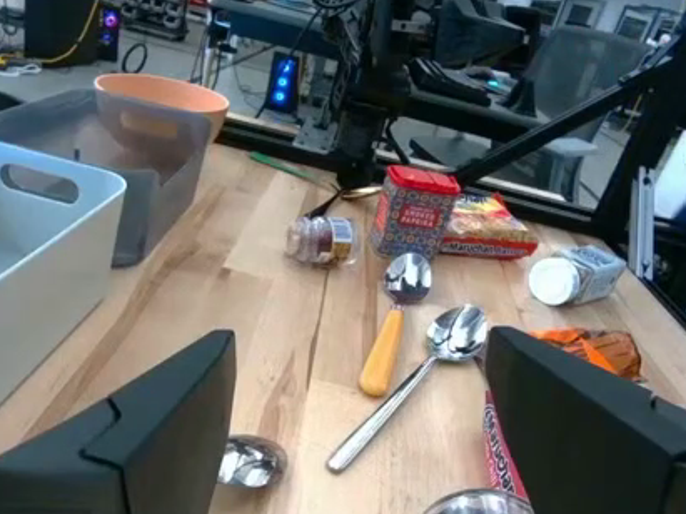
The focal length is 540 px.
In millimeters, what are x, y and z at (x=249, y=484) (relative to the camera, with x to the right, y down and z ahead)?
(-45, 109, 257)

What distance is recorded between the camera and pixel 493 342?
107 millimetres

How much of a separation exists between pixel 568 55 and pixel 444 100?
1222 mm

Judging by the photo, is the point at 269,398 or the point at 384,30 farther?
the point at 384,30

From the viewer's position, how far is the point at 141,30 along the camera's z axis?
5.277m

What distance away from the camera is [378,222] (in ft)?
1.783

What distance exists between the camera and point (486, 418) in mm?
340

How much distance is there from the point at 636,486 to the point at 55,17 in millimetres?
5292

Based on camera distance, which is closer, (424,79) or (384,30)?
(384,30)

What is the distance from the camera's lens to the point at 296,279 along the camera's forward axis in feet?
1.491

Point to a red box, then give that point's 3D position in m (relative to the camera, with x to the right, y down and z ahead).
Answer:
(419, 211), at (0.072, -0.044, 0.520)

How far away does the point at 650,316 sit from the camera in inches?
22.30

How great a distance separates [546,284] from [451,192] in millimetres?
129

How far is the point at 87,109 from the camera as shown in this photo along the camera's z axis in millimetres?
528

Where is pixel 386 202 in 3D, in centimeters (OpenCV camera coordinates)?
(4.1, -5.2, 52.3)

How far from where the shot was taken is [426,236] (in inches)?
21.09

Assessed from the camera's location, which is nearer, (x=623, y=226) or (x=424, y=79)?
(x=623, y=226)

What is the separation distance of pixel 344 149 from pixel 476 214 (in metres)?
0.201
